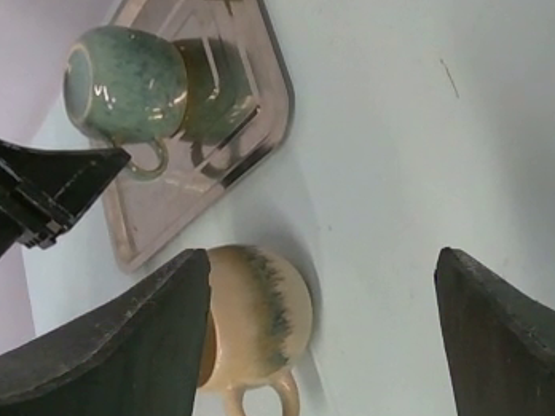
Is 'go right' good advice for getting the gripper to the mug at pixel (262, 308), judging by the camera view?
no
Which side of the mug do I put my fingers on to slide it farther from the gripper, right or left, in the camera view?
right
